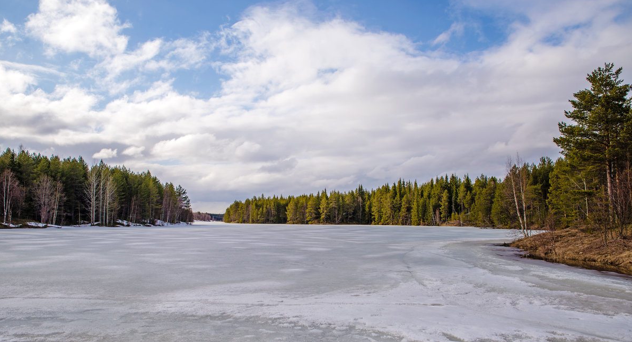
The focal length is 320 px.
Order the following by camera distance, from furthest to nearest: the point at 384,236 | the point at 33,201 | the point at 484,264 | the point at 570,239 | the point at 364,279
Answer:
the point at 33,201 → the point at 384,236 → the point at 570,239 → the point at 484,264 → the point at 364,279

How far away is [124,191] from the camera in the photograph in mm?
76330

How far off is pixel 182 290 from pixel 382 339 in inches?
196

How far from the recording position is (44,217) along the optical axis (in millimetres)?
49708

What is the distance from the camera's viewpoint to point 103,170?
62727mm

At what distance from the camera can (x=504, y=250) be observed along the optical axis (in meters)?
19.4

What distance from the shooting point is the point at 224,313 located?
5747mm

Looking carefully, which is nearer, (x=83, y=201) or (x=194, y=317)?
(x=194, y=317)

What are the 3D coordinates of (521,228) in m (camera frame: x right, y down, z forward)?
(17.43, 4.88, 27.18)

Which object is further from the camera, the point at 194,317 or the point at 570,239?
the point at 570,239

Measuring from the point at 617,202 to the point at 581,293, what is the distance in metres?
12.8

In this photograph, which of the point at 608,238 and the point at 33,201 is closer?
the point at 608,238

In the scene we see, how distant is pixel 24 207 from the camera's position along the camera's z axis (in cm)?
5168

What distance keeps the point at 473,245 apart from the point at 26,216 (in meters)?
68.6

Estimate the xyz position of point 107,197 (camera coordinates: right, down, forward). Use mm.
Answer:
(-39069, 4916, 60016)

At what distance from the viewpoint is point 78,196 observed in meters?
63.7

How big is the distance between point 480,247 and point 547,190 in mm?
60066

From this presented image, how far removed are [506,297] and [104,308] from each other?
8391 millimetres

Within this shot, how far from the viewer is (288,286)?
26.7ft

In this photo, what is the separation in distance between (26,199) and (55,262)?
58.0 m

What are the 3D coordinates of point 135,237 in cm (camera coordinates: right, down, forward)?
(-1562, 576, 2773)

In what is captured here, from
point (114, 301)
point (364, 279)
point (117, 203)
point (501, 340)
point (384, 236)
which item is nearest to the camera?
point (501, 340)

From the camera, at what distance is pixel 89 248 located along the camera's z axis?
16806 mm
